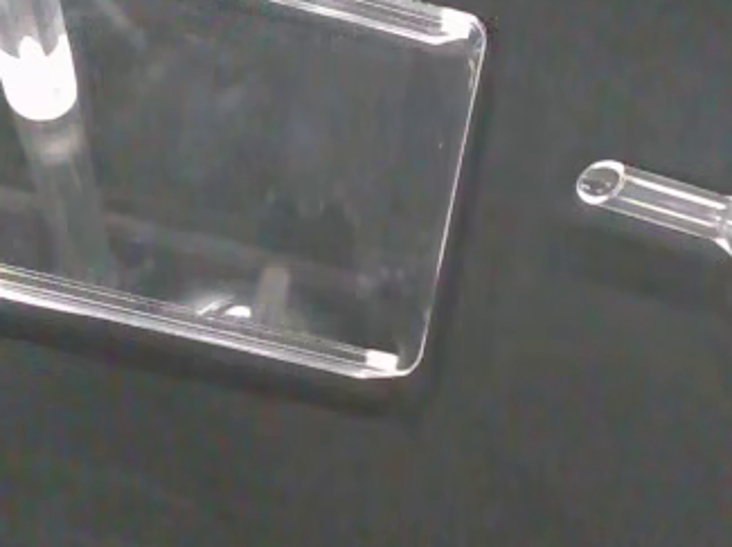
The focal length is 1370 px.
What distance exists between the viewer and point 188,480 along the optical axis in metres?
0.307

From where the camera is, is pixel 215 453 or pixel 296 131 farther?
pixel 296 131

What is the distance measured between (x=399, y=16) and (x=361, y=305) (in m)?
0.077

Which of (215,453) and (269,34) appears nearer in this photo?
(215,453)

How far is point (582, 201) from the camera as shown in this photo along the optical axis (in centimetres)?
34.0

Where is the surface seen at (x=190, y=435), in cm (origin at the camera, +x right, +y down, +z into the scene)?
(-4.0, 3.7, 31.1)

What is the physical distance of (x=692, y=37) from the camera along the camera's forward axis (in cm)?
35.9

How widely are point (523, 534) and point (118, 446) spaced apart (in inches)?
3.69

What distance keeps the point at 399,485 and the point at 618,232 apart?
84mm

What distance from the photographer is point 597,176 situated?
1.121ft

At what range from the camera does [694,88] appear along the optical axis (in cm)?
35.5

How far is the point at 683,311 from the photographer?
334 millimetres

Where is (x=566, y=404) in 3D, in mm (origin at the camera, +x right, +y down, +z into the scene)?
(48, 31, 323)

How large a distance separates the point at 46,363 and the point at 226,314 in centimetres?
4.1

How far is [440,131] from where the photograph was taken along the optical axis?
0.341 meters

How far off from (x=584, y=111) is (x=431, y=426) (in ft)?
0.302

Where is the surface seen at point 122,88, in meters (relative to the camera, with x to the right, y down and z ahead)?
(-0.058, -0.044, 0.335)

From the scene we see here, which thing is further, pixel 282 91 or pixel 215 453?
pixel 282 91

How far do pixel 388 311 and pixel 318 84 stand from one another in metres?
0.060

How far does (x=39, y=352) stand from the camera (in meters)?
0.313

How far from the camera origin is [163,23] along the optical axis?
1.121 ft
